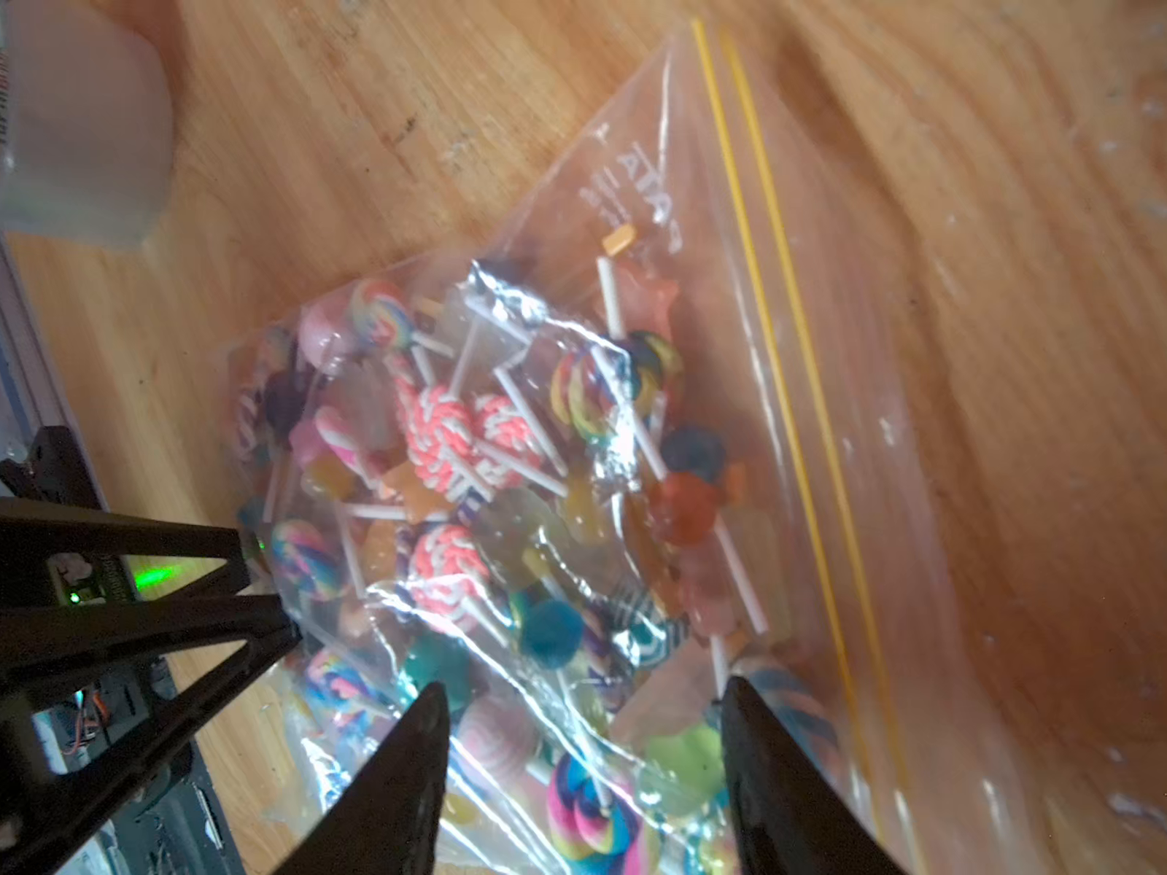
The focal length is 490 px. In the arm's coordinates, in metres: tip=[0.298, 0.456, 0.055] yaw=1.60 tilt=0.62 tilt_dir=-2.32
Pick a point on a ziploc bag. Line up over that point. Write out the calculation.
Ziploc bag: pixel (600, 499)
Going straight down, the gripper lands at: (625, 665)
Gap right in the image ≈ -0.008 m
Gap up in the image ≈ 0.034 m
Image right, in the arm's axes = (cos(yaw), sin(yaw)) = (cos(1.60), sin(1.60)) = (-0.029, 1.000)
Image up, in the arm's axes = (-sin(yaw), cos(yaw)) = (-1.000, -0.029)
Move = gap right * image right + gap up * image up = -0.008 * (-0.029, 1.000) + 0.034 * (-1.000, -0.029) = (-0.034, -0.009) m
New position = tip + move = (0.298, 0.456) + (-0.034, -0.009) = (0.264, 0.447) m
Length of the move = sqrt((-0.034)^2 + (-0.009)^2) = 0.035 m
Lined up before the move (within 0.02 m)? 0.035 >= 0.02, so no
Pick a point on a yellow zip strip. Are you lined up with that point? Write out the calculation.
Yellow zip strip: pixel (819, 554)
Going straight down, the gripper lands at: (625, 665)
Gap right in the image ≈ 0.038 m
Gap up in the image ≈ 0.025 m
Image right, in the arm's axes = (cos(yaw), sin(yaw)) = (cos(1.60), sin(1.60)) = (-0.029, 1.000)
Image up, in the arm's axes = (-sin(yaw), cos(yaw)) = (-1.000, -0.029)
Move = gap right * image right + gap up * image up = 0.038 * (-0.029, 1.000) + 0.025 * (-1.000, -0.029) = (-0.026, 0.037) m
New position = tip + move = (0.298, 0.456) + (-0.026, 0.037) = (0.272, 0.493) m
Length of the move = sqrt((-0.026)^2 + 0.037^2) = 0.045 m
Lined up (within 0.02 m)? 0.045 >= 0.02, so no
